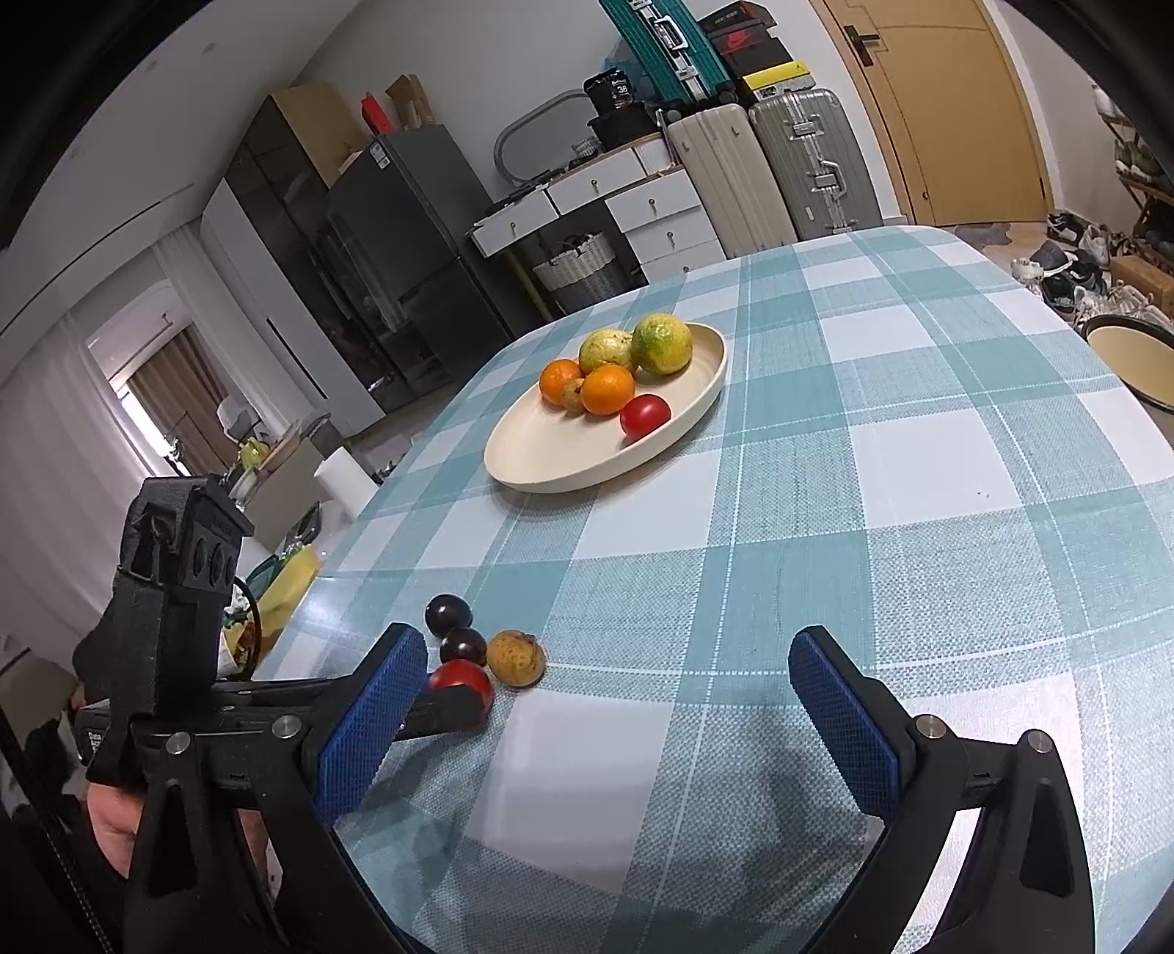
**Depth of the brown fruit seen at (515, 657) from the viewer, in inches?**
7.7 inches

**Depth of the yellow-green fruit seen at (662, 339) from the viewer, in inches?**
12.7 inches

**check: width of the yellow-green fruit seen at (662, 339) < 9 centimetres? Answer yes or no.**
Yes

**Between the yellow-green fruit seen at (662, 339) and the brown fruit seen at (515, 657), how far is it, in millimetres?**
247 millimetres

